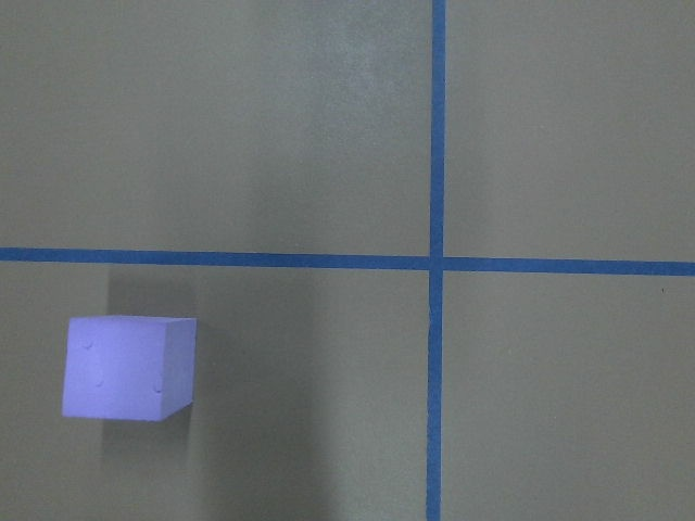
Prompt: how far away is the spot at pixel (89, 270) from the camera in this shot
[cm]
Response: 37.0

Prompt: how far away is the spot at pixel (646, 28) from the camera in this shot
[cm]
Response: 37.6

Prompt: how far away is the spot at pixel (41, 163) from the camera in this shot
[cm]
Response: 37.7

Prompt: how far away is the spot at pixel (420, 469) from the camera in this shot
[cm]
Response: 35.3

Prompt: how far away is the spot at pixel (392, 148) from the camera in this shot
[cm]
Response: 37.2

Prompt: how far away is the spot at pixel (116, 381) from the camera in this shot
[cm]
Response: 30.4

Prompt: Where along the depth axis is the spot at pixel (272, 422), counting from the camera? [cm]
Response: 35.8

Prompt: Between the spot at pixel (646, 28) and the spot at pixel (392, 148), how far is it? [cm]
Response: 21.3

